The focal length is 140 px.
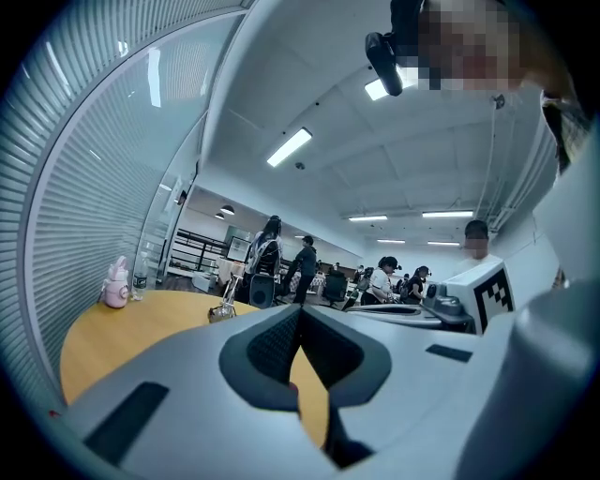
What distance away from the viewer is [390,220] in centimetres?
503.8

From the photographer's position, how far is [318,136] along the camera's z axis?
2.62m

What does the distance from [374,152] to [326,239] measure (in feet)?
11.28

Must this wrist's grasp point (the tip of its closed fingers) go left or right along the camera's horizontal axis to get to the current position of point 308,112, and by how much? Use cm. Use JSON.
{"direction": "right", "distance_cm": 15.6}

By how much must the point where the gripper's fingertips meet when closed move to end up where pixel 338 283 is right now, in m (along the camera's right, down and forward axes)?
(1.092, 1.255, 3.709)

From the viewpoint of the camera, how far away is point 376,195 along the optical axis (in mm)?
4084

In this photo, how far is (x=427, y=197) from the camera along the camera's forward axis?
10.735ft

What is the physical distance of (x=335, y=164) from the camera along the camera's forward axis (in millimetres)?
3352

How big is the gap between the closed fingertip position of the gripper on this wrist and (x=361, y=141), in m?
3.34

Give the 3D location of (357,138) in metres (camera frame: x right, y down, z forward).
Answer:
(1.166, -2.010, 2.406)

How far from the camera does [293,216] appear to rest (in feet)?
14.57

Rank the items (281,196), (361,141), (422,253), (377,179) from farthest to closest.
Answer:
(422,253) > (281,196) > (377,179) > (361,141)

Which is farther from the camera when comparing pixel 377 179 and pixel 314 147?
pixel 377 179

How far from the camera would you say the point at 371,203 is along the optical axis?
460.5 cm

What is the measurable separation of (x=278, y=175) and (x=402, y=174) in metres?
3.40

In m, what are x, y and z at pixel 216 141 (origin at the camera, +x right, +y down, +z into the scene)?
(-1.825, -2.104, 2.468)

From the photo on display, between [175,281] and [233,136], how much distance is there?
140.89 inches

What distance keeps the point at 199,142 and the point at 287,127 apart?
5.990 ft

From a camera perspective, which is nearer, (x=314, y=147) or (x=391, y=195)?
(x=314, y=147)

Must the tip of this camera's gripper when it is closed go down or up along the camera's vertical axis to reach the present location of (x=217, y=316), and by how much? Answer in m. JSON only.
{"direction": "down", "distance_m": 0.251}

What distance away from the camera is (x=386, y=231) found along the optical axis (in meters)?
5.64

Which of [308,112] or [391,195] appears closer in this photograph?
[308,112]

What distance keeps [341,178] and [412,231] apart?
4125 millimetres

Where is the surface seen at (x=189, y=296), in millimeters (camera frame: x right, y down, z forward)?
(-682, 369, 711)

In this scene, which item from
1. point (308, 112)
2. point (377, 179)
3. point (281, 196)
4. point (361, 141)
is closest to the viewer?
point (308, 112)

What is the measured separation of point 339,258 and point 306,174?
358.0 centimetres

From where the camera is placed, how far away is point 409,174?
282.3cm
